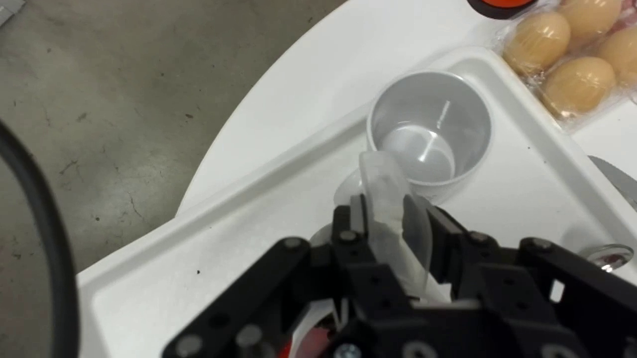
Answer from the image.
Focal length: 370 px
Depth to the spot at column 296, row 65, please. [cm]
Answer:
The camera is 38 cm from the spot at column 296, row 65.
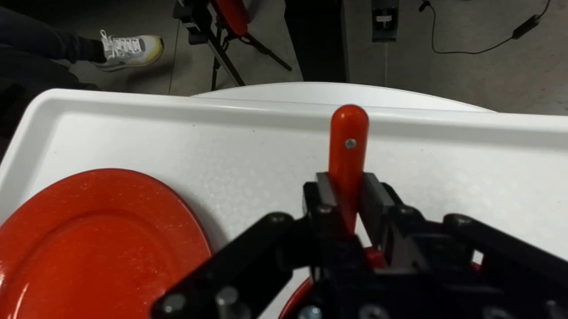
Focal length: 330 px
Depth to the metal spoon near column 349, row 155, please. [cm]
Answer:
The camera is 15 cm from the metal spoon near column 349, row 155.
